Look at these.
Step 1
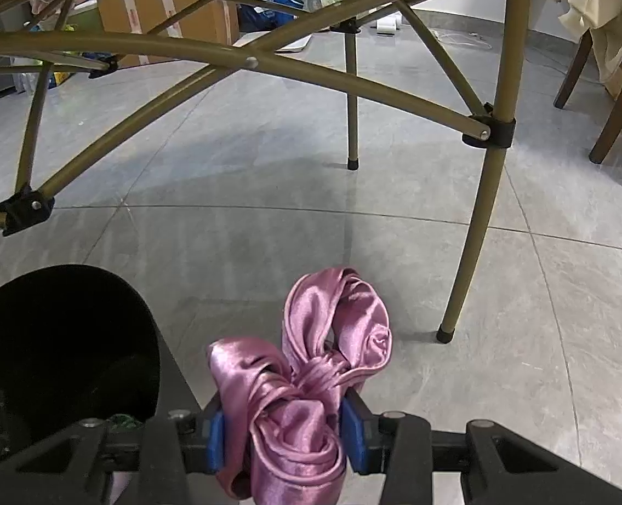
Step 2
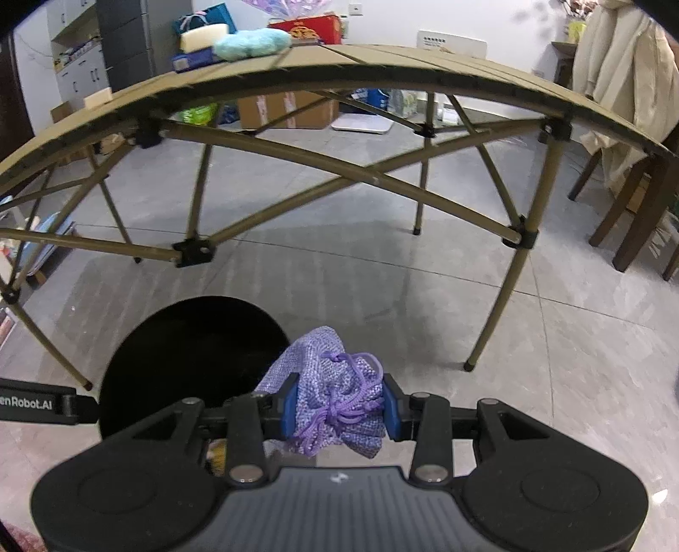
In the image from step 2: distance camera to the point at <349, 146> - 130.7 centimeters.
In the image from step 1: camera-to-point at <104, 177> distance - 87.6 centimeters.
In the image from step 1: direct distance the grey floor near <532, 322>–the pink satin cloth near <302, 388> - 54.5 centimeters.
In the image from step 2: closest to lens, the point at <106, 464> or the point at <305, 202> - The point at <106, 464>.
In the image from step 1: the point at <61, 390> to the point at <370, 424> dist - 36.3 centimeters.
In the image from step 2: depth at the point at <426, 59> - 21.9 centimeters.
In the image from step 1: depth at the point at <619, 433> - 41.0 centimeters.
